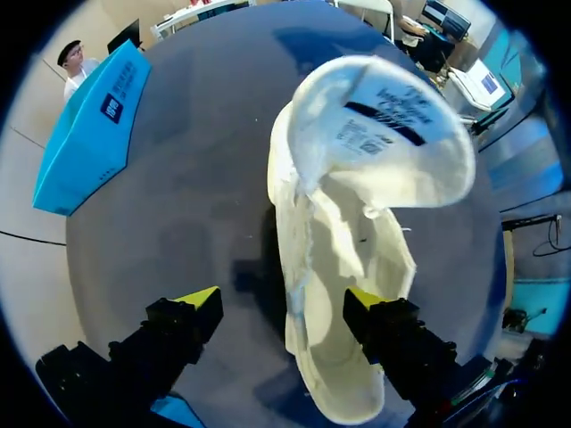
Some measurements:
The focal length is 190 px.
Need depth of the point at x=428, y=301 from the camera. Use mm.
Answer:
172 mm, roughly.
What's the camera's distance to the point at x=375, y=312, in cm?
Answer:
7.0 cm, roughly.
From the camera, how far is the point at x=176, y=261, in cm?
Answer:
Close to 20.3 cm.
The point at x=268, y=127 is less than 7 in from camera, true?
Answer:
No
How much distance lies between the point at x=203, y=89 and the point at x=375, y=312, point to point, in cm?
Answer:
~37.0 cm
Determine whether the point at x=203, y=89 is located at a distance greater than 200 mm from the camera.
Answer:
Yes
